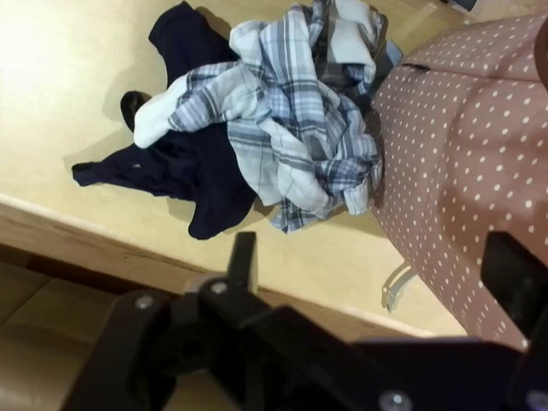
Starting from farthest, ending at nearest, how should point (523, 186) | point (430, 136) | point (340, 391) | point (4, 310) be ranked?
point (4, 310), point (430, 136), point (523, 186), point (340, 391)

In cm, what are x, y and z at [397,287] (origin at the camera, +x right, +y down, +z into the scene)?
(20.1, 13.4, 67.1)

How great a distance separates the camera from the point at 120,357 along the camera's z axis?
90 millimetres

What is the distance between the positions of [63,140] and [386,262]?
0.52 metres

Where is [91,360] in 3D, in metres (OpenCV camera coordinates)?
(-0.038, 0.033, 0.090)

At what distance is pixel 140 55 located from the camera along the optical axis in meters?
0.58

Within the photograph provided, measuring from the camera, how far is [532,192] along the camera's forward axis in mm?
262

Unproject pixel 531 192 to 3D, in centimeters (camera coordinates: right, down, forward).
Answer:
(16.6, -0.9, 26.3)

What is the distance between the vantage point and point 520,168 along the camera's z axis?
0.28m

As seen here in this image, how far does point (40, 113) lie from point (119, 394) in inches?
23.99

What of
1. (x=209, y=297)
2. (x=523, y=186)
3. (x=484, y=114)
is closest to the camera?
(x=209, y=297)

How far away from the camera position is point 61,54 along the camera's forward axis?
572 millimetres

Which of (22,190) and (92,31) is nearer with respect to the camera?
(92,31)

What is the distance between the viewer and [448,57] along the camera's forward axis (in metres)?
0.44

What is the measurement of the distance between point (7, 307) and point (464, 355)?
973 millimetres

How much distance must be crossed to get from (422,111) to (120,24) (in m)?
0.41

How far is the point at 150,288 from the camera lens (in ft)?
3.77

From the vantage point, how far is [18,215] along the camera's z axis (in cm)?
109.4

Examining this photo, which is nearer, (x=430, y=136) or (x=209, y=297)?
(x=209, y=297)

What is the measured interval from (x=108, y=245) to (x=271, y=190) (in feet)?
2.47

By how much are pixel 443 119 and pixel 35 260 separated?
1.08 metres

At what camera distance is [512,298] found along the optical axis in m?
0.13

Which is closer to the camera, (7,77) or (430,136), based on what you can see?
(430,136)
